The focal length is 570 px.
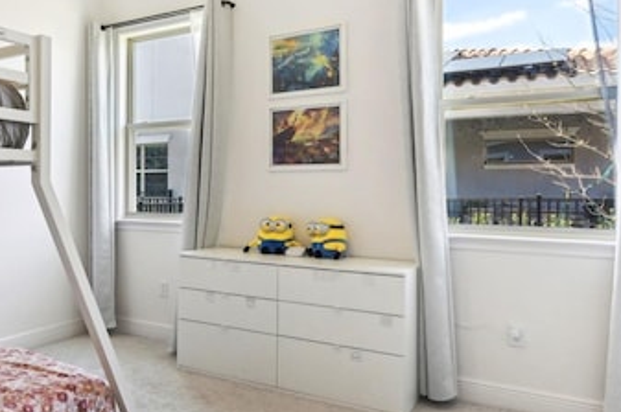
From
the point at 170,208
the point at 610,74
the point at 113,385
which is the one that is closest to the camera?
the point at 113,385

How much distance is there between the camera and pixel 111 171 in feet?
13.1

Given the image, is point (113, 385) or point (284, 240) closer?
point (113, 385)

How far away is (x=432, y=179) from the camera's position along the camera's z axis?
3028mm

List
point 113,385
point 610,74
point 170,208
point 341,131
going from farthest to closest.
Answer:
point 170,208 → point 341,131 → point 610,74 → point 113,385

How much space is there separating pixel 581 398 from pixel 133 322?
2780 millimetres

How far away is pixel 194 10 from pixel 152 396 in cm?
244

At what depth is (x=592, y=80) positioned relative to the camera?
2.99m

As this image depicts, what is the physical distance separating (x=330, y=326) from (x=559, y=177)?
134 centimetres

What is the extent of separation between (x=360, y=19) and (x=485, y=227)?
1.35 m

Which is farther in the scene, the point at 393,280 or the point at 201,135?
the point at 201,135

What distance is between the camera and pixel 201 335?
3.31 metres

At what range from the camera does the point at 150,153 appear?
161 inches

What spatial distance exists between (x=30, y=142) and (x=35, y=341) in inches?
99.3

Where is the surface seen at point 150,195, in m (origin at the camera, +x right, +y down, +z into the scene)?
(-1.21, -0.08, 4.12)

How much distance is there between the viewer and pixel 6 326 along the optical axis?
3.43m

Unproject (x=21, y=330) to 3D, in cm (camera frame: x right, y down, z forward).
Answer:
(-194, 84, 353)

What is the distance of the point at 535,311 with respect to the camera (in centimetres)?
302

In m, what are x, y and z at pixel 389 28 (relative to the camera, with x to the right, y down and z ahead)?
(0.41, -0.99, 3.26)

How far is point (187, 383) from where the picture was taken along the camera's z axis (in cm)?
313

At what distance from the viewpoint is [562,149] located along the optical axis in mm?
3057

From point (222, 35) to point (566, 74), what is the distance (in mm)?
1939
